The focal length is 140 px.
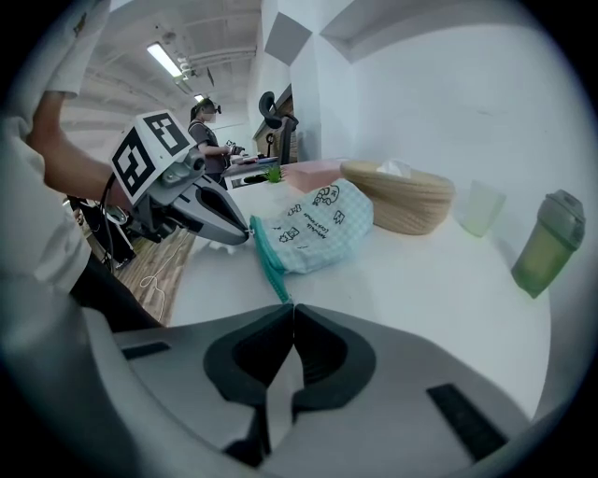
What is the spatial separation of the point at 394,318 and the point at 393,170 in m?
0.252

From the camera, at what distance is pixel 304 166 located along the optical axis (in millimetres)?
421

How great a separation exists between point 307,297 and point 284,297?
0.92 inches

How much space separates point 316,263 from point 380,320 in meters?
0.089

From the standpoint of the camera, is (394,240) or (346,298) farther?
(394,240)

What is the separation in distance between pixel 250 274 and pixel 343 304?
0.111m

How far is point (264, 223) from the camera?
8.86 inches

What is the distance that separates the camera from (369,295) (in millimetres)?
127

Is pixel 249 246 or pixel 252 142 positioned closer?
pixel 249 246

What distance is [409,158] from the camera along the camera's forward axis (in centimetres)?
39.3

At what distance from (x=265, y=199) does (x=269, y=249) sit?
0.234 meters

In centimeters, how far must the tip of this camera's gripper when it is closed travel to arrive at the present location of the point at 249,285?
6.5

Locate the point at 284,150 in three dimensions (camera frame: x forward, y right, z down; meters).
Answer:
(0.588, -0.062, -0.392)

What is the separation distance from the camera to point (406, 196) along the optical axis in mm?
163

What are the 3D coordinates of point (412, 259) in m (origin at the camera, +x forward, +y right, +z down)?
(0.156, 0.152, 0.031)

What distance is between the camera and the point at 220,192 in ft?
0.620

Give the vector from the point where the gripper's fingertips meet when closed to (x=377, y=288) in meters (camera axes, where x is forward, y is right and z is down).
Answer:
(0.026, 0.090, 0.002)

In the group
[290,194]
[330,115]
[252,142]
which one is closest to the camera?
[290,194]

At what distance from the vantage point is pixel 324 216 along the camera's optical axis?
204 mm

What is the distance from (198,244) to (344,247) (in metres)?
0.243

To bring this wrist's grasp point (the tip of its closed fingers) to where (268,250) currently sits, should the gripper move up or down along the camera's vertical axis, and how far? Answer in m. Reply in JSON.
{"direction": "up", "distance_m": 0.035}

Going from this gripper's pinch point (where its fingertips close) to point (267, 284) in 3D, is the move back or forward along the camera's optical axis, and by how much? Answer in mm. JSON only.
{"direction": "forward", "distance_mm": 44}

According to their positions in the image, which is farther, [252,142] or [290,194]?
[252,142]

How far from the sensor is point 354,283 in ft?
0.464

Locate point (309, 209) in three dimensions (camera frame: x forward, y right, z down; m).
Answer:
(0.220, 0.019, -0.042)

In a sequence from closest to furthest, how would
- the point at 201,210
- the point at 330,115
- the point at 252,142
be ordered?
1. the point at 201,210
2. the point at 330,115
3. the point at 252,142

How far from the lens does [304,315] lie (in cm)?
9.2
